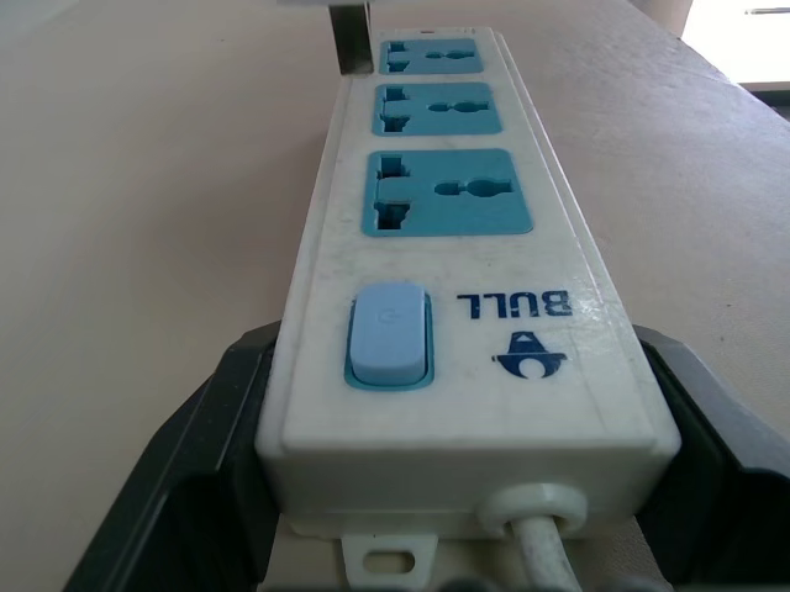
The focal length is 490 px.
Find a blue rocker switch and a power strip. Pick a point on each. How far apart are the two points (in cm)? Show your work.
Blue rocker switch: pixel (388, 352), depth: about 6.9 cm
Power strip: pixel (462, 391), depth: about 6.7 cm
Gap across the image: about 1.2 cm
Depth gap = 6.9 - 6.7 = 0.2 cm
Straight-line distance = sqrt(gap across the image^2 + depth gap^2) = sqrt(1.2^2 + 0.2^2) = 1.2 cm
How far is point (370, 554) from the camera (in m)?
0.082
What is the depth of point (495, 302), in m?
0.079
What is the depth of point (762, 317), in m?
0.120
